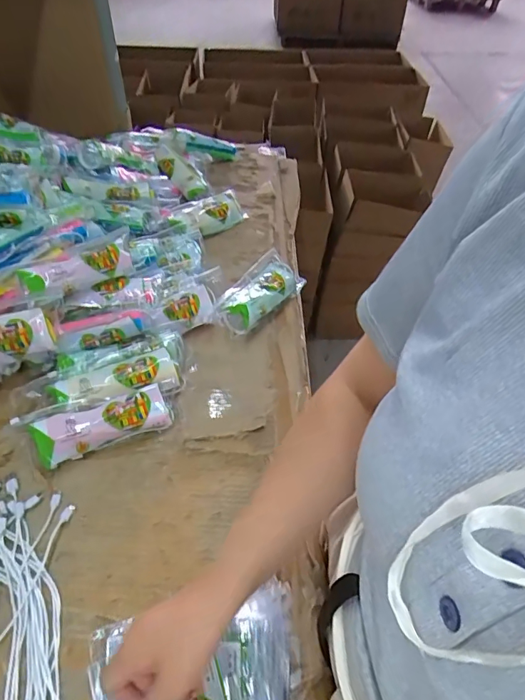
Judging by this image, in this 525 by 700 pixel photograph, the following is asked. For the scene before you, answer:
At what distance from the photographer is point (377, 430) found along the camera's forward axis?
25.5cm

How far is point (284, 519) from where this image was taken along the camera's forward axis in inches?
15.37

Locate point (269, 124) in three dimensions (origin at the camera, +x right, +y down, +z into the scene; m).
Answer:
(0.026, -0.872, 1.765)

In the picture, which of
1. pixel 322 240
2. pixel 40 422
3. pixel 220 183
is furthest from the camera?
pixel 322 240

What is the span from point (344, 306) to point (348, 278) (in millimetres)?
123

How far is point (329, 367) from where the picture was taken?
1514 mm

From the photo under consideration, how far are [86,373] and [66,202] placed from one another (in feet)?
1.09

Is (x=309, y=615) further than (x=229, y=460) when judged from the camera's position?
No

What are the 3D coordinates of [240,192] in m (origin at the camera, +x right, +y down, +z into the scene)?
(-0.050, -0.362, 1.047)

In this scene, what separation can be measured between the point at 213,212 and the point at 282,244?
0.15 meters

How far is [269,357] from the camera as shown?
733 millimetres

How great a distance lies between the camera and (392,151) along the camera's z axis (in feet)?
5.52

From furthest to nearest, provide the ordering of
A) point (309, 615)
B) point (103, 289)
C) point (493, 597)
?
point (103, 289) > point (309, 615) > point (493, 597)

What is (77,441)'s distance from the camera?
0.57 meters

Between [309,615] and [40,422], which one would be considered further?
[40,422]

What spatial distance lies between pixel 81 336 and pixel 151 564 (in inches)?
12.35

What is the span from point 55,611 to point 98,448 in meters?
0.19

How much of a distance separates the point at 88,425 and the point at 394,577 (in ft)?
1.51

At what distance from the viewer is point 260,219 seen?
3.283 ft

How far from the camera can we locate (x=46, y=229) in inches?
27.17

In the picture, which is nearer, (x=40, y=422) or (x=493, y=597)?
(x=493, y=597)

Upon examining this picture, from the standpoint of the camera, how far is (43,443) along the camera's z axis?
0.56 metres

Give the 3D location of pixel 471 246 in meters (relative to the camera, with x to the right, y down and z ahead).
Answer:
(0.098, -0.049, 0.215)
